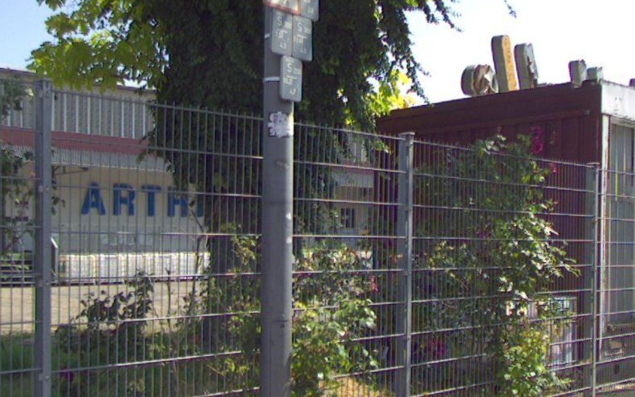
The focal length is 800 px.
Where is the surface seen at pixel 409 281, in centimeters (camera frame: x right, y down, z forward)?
(58, 51, 519)

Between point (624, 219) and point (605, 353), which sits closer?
point (605, 353)

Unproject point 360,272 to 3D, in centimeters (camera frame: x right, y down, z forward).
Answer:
(26, 45, 504)

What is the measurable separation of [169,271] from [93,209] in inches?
1247

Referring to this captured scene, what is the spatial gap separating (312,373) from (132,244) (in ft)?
13.4

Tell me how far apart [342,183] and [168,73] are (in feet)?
7.31

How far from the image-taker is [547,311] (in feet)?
21.1

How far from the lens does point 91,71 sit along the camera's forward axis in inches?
349

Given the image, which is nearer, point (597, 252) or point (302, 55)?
point (302, 55)

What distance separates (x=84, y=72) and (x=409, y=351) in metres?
5.64

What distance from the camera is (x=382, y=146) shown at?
30.3ft

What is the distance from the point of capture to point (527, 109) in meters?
8.91

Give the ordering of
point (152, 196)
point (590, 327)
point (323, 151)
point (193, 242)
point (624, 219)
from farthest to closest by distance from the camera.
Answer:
point (624, 219) > point (323, 151) > point (590, 327) > point (193, 242) > point (152, 196)

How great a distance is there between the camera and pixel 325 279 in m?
4.70

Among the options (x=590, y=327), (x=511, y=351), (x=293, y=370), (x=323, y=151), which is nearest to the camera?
(x=511, y=351)

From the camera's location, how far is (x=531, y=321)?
21.1ft

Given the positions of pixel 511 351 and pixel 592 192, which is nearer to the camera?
pixel 511 351

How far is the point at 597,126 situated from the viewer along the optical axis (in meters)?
8.39

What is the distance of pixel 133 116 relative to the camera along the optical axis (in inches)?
146

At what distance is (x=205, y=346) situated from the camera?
13.5 ft

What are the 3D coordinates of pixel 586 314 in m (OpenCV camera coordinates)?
(2.26, 0.96, 7.01)

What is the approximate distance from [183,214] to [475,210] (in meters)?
2.63

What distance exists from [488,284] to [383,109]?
4.41m
